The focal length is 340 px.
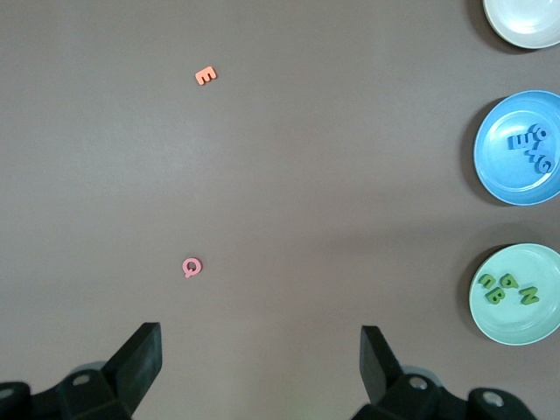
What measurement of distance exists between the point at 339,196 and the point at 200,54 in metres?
0.34

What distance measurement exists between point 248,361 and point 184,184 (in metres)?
0.36

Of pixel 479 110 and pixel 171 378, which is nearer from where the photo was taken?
pixel 479 110

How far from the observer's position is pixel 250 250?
61.9cm

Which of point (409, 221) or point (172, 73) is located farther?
point (409, 221)

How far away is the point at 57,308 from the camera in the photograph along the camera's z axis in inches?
24.40

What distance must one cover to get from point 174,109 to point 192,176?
11.7cm

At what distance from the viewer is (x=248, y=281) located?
62.6 centimetres

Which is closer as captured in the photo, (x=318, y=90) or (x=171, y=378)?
(x=318, y=90)

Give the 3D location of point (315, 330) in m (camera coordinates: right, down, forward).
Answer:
(0.062, 0.222, 0.645)

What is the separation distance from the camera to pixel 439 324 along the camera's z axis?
0.65m

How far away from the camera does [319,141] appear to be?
0.60 metres

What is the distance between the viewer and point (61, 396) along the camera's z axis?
0.10 metres

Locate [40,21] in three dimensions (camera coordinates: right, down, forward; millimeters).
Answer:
(-396, -314, 551)

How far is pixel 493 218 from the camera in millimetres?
628

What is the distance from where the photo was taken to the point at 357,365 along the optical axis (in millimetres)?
658

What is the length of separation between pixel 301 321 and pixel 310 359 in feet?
0.26

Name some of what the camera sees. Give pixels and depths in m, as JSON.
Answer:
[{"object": "orange letter", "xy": [206, 76], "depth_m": 0.571}, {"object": "pink letter", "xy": [191, 267], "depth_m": 0.616}]
